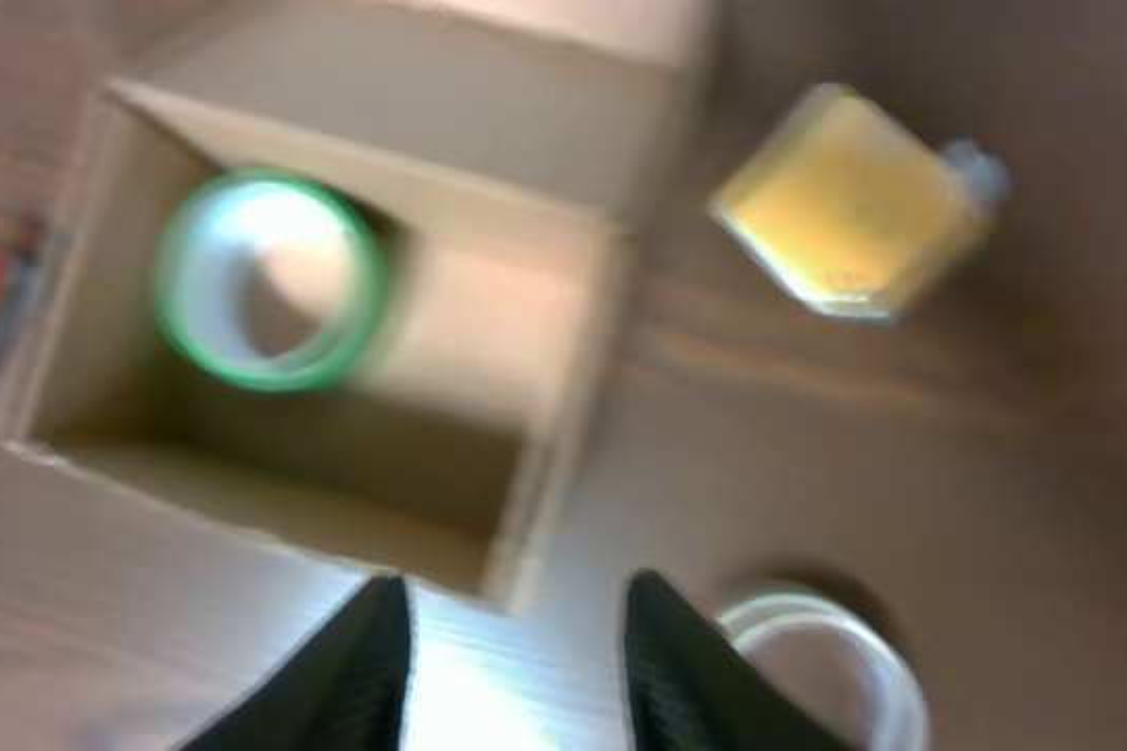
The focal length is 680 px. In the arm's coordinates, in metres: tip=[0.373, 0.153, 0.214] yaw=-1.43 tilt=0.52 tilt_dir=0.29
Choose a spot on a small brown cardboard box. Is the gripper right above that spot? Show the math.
Small brown cardboard box: pixel (491, 128)
Spot straight below the gripper: (560, 487)
Error right in the picture ≈ -0.023 m
Error up in the picture ≈ 0.140 m
Picture right, in the arm's axes = (cos(yaw), sin(yaw)) = (cos(-1.43), sin(-1.43)) = (0.140, -0.990)
Picture up, in the arm's axes = (-sin(yaw), cos(yaw)) = (0.990, 0.140)
Move = error right × picture right + error up × picture up = -0.023 × (0.140, -0.990) + 0.140 × (0.990, 0.140) = (0.135, 0.042) m
Target = tip + move = (0.373, 0.153) + (0.135, 0.042) = (0.508, 0.195) m
Distance to move = √(0.135² + 0.042²) = 0.141 m
Lined up (within 0.02 m)? 0.141 ≥ 0.02, so no
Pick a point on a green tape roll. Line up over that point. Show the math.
Green tape roll: pixel (255, 209)
Spot straight below the gripper: (560, 487)
Error right in the picture ≈ -0.127 m
Error up in the picture ≈ 0.120 m
Picture right, in the arm's axes = (cos(yaw), sin(yaw)) = (cos(-1.43), sin(-1.43)) = (0.140, -0.990)
Picture up, in the arm's axes = (-sin(yaw), cos(yaw)) = (0.990, 0.140)
Move = error right × picture right + error up × picture up = -0.127 × (0.140, -0.990) + 0.120 × (0.990, 0.140) = (0.101, 0.143) m
Target = tip + move = (0.373, 0.153) + (0.101, 0.143) = (0.474, 0.296) m
Distance to move = √(0.101² + 0.143²) = 0.175 m
Lined up before moving (within 0.02 m)? 0.175 ≥ 0.02, so no
